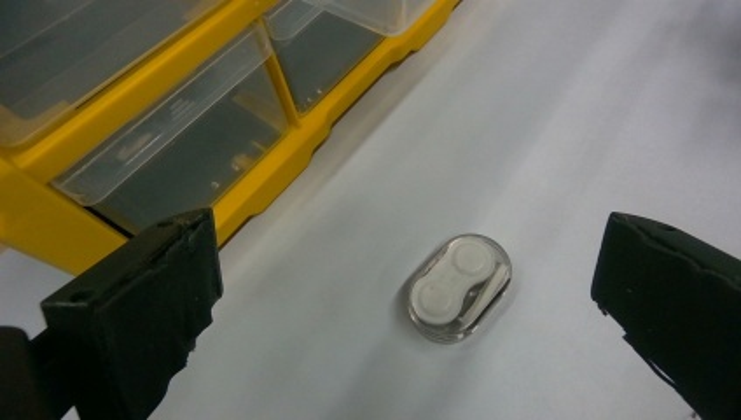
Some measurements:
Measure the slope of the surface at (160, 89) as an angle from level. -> 82 degrees
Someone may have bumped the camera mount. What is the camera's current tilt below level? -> 60 degrees
